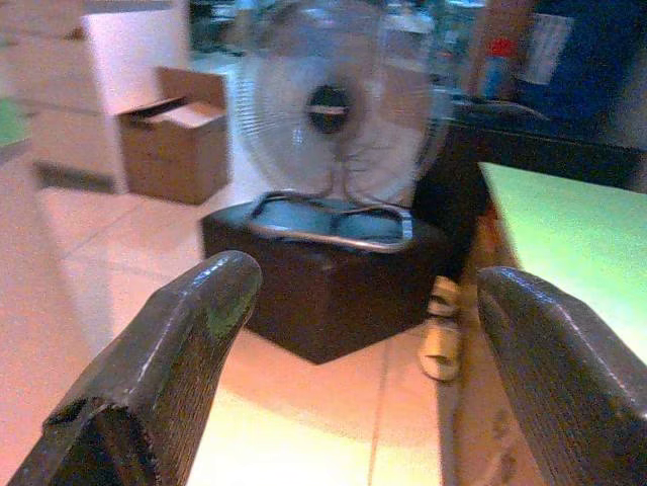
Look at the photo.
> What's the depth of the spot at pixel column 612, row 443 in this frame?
around 6.0 centimeters
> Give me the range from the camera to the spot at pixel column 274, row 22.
around 79.0 centimeters
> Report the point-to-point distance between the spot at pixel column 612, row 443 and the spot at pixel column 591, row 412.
around 0.5 centimeters
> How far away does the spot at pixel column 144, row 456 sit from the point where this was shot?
around 6.1 centimeters
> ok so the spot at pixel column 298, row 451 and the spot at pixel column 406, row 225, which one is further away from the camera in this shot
the spot at pixel column 406, row 225
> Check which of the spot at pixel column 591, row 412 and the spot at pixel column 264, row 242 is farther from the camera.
the spot at pixel column 264, row 242
